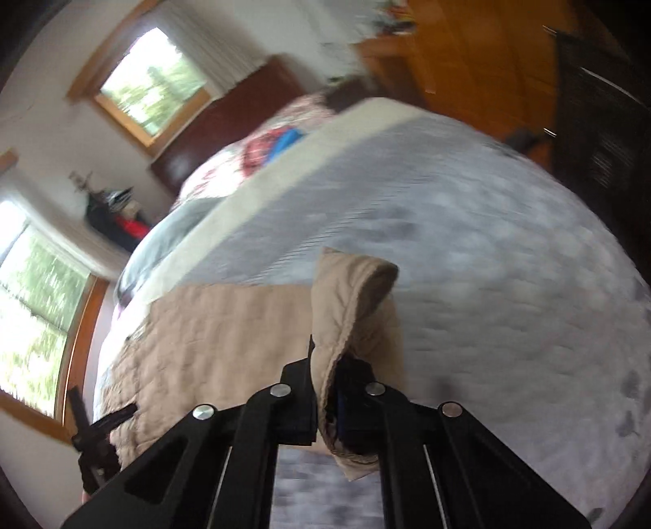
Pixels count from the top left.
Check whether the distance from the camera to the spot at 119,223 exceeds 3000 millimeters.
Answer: no
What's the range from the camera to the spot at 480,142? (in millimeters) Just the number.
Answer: 241
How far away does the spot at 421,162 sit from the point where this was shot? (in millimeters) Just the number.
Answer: 277
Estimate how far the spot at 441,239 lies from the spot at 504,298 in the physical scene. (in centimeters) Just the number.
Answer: 8.3
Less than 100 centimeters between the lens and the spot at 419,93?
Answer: no
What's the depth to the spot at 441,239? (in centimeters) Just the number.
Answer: 21.6
